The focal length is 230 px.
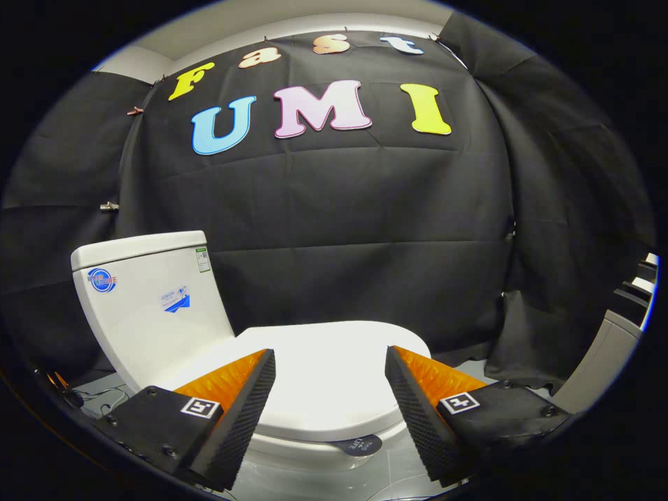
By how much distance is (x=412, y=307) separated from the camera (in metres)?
0.822

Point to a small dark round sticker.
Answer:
(359,444)

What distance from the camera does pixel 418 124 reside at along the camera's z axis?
28.41 inches

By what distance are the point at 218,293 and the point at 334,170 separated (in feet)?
1.982

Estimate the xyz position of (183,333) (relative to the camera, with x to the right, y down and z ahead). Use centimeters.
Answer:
(-33.5, 20.9, 39.4)

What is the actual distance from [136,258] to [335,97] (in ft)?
3.030

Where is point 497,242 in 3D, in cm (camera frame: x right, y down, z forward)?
(68.8, -4.7, 77.9)

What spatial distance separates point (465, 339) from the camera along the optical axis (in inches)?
33.01

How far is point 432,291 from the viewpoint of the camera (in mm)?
813

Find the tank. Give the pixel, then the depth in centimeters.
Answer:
(151, 306), 33.0 centimeters

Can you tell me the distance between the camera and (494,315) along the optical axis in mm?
823

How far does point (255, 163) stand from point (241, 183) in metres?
0.102

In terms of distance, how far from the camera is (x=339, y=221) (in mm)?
797

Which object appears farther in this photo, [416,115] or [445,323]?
[445,323]

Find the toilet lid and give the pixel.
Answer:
(324, 379)

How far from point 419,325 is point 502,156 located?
36.75 inches

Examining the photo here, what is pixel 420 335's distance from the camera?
0.836 m

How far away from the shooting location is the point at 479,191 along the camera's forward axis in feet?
2.475
